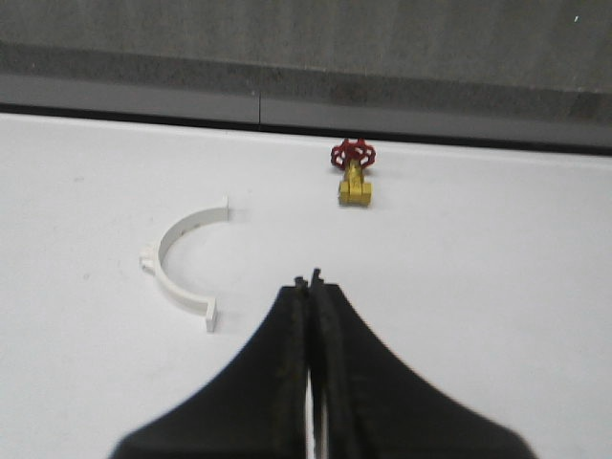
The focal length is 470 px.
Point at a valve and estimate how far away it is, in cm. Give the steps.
Pixel: (351, 157)
Endpoints: (353, 142), (353, 204)
Apparent size = 204 - 142 = 62 px
Actual size ≈ 7.2 cm
Depth = focal length * actual size / apparent size = 470 * 7.2 / 62 = 54.6 cm
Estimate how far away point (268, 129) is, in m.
0.610
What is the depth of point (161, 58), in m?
0.539
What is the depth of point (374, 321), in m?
0.405
